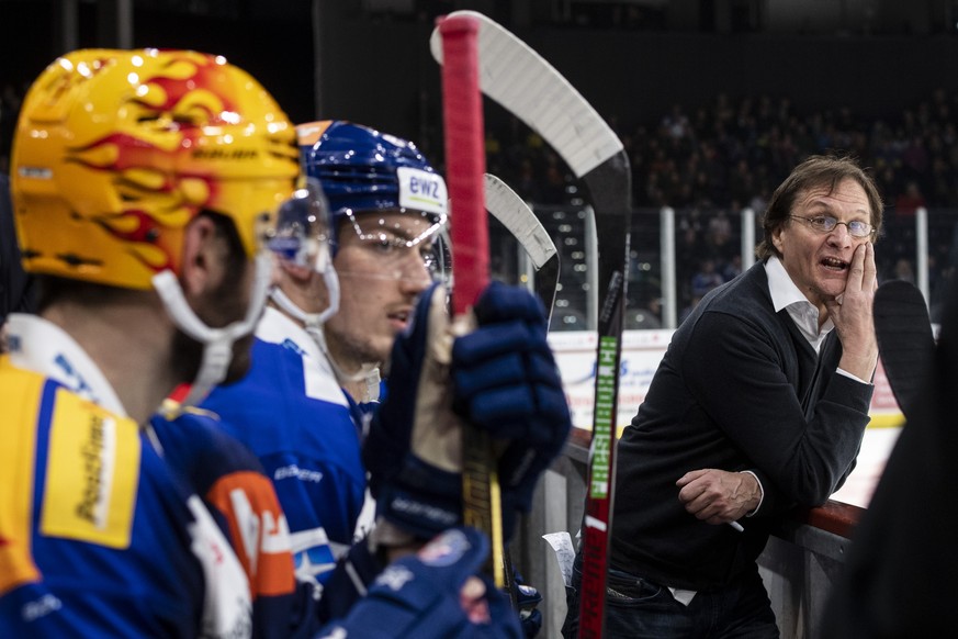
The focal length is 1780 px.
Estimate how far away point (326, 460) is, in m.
2.025
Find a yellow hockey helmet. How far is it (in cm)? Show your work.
Position in the image: (142, 161)
Endpoints: (14, 199), (286, 118)
Size in pixels = √((286 - 14)² + (199 - 118)²) = 284 px
Physical size ≈ 27.1 cm
Depth = focal length · physical size / size in pixels = 1780 · 27.1 / 284 = 169.9 cm
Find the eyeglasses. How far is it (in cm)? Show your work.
Position in the image: (834, 223)
Endpoints: (789, 216), (872, 231)
Size in pixels = √((872 - 789)² + (231 - 216)²) = 84 px
Physical size ≈ 13.5 cm
Depth = focal length · physical size / size in pixels = 1780 · 13.5 / 84 = 286.1 cm
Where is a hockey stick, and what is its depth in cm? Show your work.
Position in the image: (471, 257)
Endpoints: (458, 15), (497, 586)
Size in pixels = √((497 - 458)² + (586 - 15)²) = 572 px
Physical size ≈ 55.0 cm
Depth = focal length · physical size / size in pixels = 1780 · 55.0 / 572 = 171.2 cm
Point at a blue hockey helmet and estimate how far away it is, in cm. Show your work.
Position in the image: (371, 175)
Endpoints: (300, 141), (446, 211)
Size in pixels = √((446 - 300)² + (211 - 141)²) = 162 px
Physical size ≈ 20.5 cm
Depth = focal length · physical size / size in pixels = 1780 · 20.5 / 162 = 225.2 cm
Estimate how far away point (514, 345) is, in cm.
164.5
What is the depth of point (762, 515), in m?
2.691
